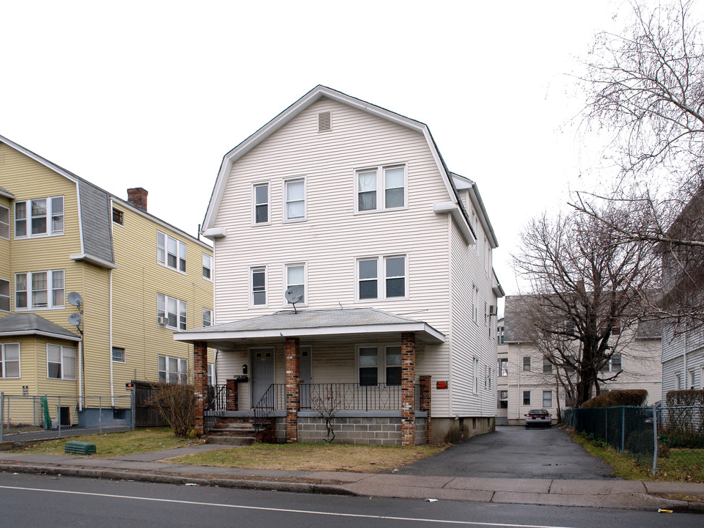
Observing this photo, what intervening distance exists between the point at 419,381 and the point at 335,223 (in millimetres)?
5860

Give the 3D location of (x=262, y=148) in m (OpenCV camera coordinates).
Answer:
(-3.14, -4.03, 23.48)

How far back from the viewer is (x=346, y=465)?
14032mm

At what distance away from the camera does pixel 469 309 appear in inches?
1012

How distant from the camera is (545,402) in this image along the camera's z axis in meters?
58.0

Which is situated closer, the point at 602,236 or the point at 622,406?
the point at 602,236

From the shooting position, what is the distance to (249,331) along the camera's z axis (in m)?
19.3

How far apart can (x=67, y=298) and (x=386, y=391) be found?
13583 millimetres

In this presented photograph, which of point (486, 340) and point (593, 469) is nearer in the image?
point (593, 469)

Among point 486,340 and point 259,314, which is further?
point 486,340

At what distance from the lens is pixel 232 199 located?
23709 mm

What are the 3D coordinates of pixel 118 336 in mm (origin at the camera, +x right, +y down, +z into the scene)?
(-9963, 3112, 28721)

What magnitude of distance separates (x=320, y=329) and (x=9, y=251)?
16213 millimetres

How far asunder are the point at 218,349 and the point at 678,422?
14.3 metres

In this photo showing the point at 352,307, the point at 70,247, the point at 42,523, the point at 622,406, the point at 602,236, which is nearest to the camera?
the point at 42,523

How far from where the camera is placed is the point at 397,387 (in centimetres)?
2084

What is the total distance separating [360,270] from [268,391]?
4.88m

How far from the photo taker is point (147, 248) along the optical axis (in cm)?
3123

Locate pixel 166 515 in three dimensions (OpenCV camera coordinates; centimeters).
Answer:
(-241, 326, 872)

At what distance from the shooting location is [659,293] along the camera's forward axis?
13.9 m

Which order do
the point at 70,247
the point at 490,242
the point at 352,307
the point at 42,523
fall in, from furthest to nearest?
1. the point at 490,242
2. the point at 70,247
3. the point at 352,307
4. the point at 42,523

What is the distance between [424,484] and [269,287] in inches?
486

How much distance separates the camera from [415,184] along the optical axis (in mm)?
21600
